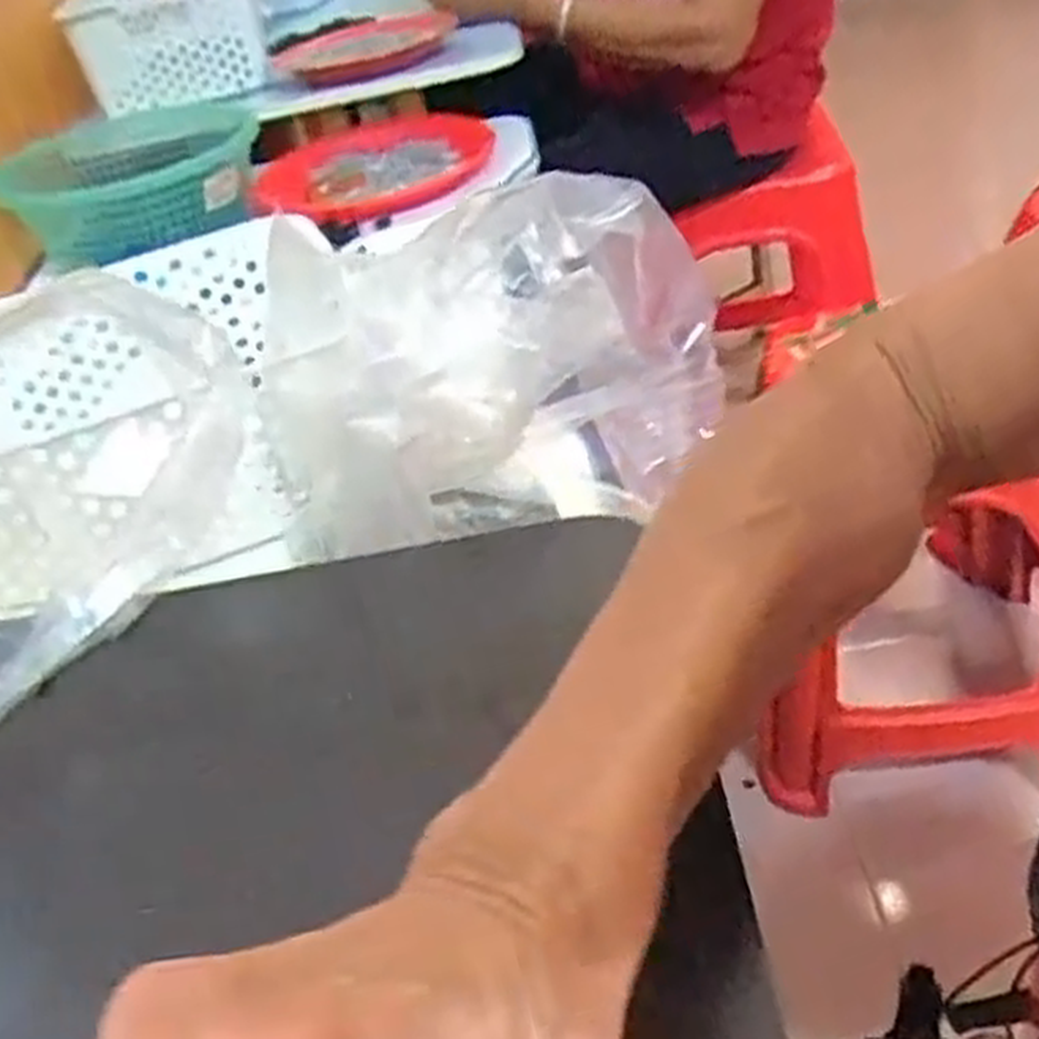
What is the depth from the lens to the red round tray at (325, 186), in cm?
107.7
